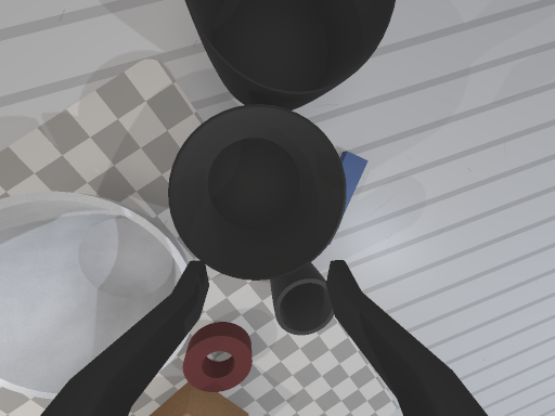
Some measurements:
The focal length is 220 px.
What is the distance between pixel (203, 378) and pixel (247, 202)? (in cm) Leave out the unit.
18.2
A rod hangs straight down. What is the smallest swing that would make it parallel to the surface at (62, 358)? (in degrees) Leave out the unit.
21
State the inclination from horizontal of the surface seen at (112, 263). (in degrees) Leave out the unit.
0
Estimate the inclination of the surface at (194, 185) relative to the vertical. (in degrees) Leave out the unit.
9
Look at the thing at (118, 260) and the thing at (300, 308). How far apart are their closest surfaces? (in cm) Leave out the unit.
5.6
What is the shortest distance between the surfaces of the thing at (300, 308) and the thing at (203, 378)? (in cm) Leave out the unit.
6.0
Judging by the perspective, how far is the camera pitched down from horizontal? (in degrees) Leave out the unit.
75
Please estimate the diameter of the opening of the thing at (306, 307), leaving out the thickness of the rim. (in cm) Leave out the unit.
4.2
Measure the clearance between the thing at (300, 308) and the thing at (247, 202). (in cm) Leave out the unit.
1.7
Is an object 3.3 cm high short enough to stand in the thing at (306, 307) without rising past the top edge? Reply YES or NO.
YES
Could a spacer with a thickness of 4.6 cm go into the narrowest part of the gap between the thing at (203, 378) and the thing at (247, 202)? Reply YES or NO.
YES
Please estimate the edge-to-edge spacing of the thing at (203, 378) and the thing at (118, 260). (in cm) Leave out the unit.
4.4
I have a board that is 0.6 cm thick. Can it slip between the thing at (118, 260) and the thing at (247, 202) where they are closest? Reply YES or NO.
YES
